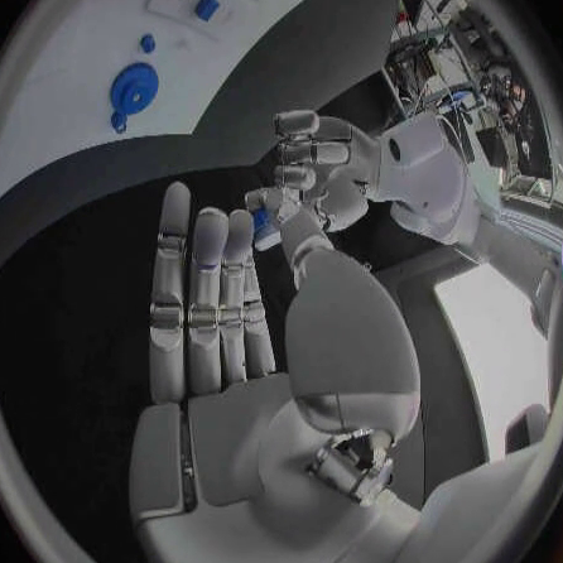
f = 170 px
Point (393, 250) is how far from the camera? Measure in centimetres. Around 272.8 centimetres.
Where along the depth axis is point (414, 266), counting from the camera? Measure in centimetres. The camera is 238.2 centimetres from point (414, 266).
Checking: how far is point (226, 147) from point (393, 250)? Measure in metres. Roughly 3.211 metres.
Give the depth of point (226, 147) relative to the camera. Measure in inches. About 15.3 inches.
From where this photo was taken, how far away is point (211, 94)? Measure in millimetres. Roughly 198 millimetres.
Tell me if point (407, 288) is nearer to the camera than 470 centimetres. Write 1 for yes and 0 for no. 1
